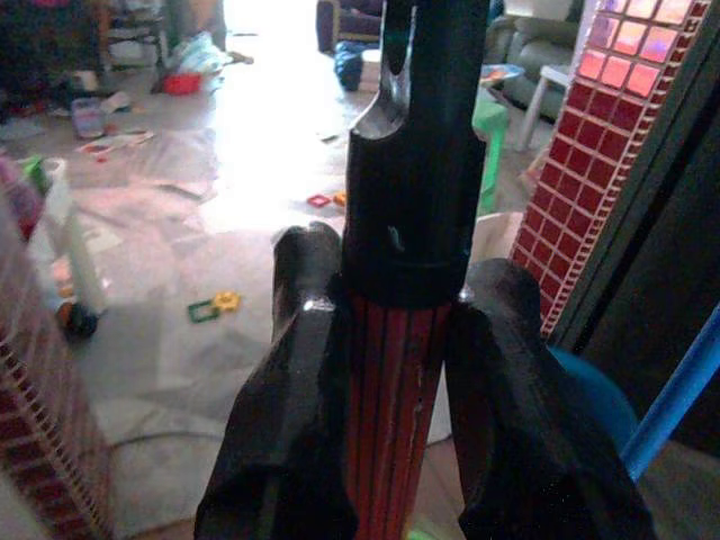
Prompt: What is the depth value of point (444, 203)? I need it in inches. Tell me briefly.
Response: The range from the camera to point (444, 203) is 2.8 inches.

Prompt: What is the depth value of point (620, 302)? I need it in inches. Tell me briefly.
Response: The range from the camera to point (620, 302) is 35.5 inches.

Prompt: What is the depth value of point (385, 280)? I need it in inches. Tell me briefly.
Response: The range from the camera to point (385, 280) is 3.1 inches.

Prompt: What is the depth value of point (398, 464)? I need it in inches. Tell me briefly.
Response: The range from the camera to point (398, 464) is 4.1 inches.

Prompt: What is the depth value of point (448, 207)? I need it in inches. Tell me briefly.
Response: The range from the camera to point (448, 207) is 2.8 inches.

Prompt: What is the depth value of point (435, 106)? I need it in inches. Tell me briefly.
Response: The range from the camera to point (435, 106) is 2.6 inches.

